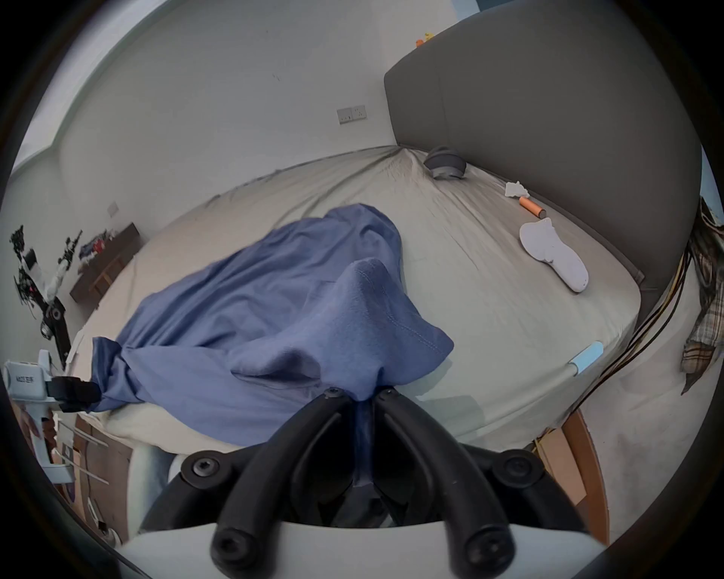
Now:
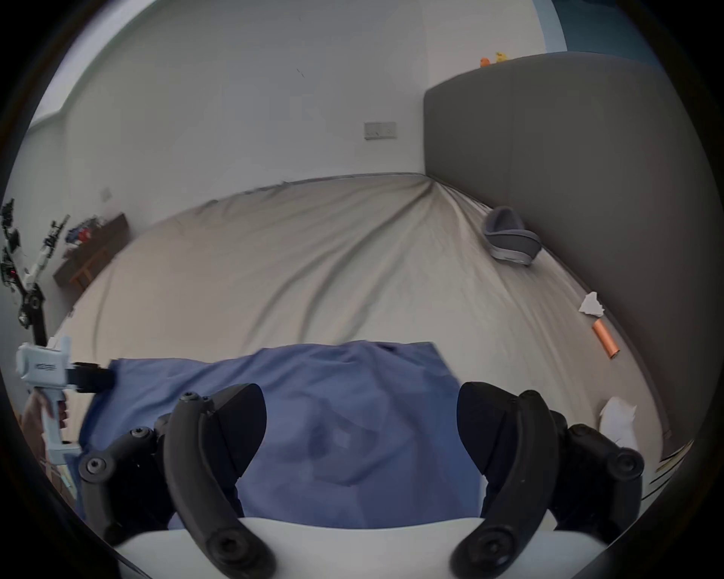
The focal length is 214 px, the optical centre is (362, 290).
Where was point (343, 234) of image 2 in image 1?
[325, 185]
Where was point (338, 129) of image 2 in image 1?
[316, 118]
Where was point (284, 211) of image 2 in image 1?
[280, 185]
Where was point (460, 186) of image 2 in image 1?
[421, 146]
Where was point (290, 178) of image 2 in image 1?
[281, 166]
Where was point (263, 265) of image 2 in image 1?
[269, 211]
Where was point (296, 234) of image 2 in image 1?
[291, 193]
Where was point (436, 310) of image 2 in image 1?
[382, 203]
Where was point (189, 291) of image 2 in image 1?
[216, 239]
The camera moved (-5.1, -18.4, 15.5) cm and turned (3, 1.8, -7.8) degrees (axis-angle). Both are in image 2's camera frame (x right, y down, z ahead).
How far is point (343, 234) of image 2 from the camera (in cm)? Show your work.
Match in image 1: (325, 185)
Lens distortion: too large to triangulate
Depth by eye: about 48.3 cm
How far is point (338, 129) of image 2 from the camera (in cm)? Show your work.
Match in image 1: (316, 118)
Lens distortion: too large to triangulate
Depth by eye: about 92.0 cm
